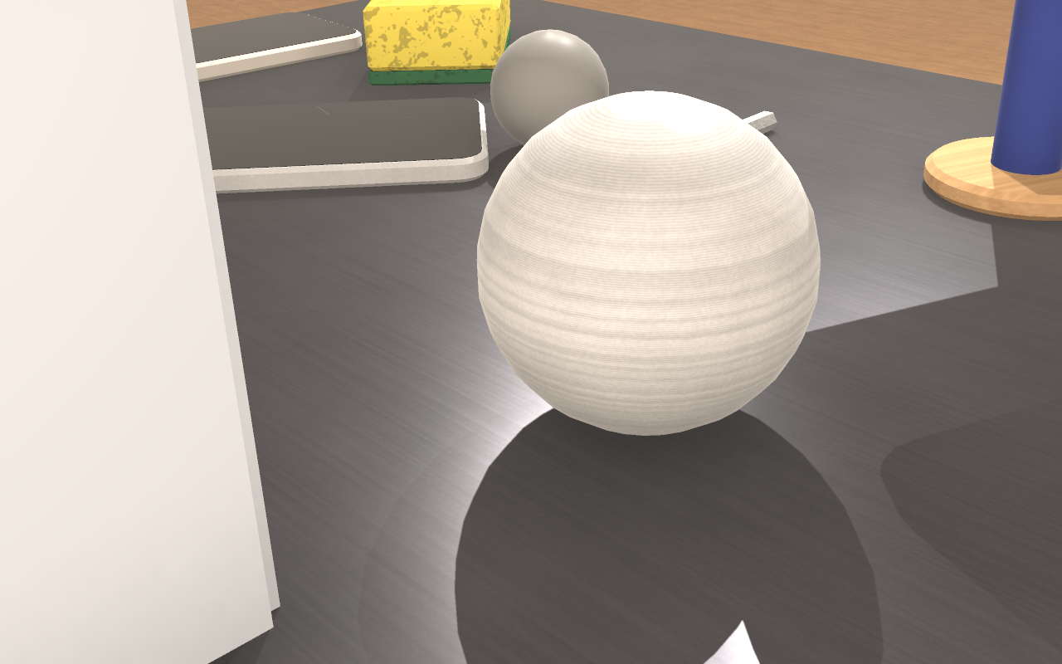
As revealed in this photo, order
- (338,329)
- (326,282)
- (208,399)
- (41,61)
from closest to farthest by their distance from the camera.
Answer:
(41,61), (208,399), (338,329), (326,282)

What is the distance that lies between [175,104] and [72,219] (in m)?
0.019

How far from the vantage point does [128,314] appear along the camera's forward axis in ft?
0.503

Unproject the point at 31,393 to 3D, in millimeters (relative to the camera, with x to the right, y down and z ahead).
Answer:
(-62, 8, 148)

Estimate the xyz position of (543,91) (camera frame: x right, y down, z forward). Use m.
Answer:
(0.004, -0.080, 0.393)

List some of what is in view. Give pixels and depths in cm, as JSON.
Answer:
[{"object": "ball", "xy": [648, 263], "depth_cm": 20.8}]

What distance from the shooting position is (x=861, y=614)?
0.648 feet

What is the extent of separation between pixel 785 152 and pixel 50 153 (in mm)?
311

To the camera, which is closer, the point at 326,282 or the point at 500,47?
the point at 326,282

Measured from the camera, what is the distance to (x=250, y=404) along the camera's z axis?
10.45 inches

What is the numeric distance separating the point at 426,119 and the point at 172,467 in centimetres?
28.2

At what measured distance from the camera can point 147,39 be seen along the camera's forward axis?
0.471 feet

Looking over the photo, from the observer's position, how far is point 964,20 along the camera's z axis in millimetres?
3653

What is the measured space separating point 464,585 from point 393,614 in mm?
14

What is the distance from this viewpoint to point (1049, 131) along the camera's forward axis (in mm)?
355

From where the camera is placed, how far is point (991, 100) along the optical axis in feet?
1.508

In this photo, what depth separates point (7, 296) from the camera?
14.2 centimetres

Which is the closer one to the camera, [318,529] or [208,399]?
[208,399]
